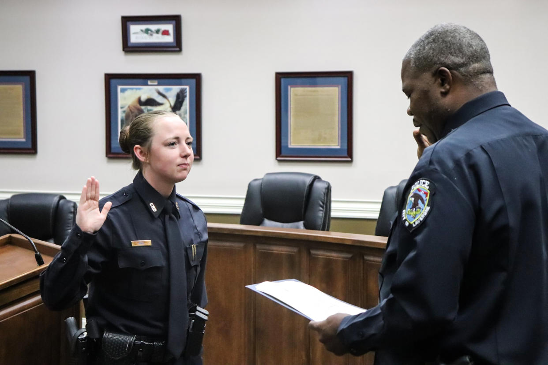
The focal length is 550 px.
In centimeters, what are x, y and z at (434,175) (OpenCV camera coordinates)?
(32, -1, 108)

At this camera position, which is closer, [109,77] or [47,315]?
[47,315]

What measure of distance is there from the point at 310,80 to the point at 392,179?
111 centimetres

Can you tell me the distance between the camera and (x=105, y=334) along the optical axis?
1.66m

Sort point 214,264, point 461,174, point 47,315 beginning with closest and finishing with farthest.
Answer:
point 461,174, point 47,315, point 214,264

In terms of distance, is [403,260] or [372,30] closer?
[403,260]

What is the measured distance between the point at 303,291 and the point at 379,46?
11.4ft

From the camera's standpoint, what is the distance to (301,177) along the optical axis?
3727 millimetres

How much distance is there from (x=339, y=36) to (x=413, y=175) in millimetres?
3792

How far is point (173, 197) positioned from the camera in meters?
1.86

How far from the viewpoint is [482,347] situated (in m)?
1.08

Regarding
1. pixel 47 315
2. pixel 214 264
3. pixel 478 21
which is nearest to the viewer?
pixel 47 315

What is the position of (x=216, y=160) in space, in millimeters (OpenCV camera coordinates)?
(-518, -198, 4973)

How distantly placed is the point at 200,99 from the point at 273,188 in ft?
5.04

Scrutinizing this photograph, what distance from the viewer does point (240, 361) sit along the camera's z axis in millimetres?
3168

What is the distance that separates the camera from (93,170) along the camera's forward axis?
516 centimetres

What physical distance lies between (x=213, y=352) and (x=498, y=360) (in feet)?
7.78

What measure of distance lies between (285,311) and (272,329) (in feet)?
0.43

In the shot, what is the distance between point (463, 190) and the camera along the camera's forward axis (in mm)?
1069

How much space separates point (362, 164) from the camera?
4758 mm

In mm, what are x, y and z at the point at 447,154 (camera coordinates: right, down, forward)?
(345, -56, 1093)

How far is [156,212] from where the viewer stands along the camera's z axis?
1784 mm

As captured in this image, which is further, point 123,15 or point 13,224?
point 123,15
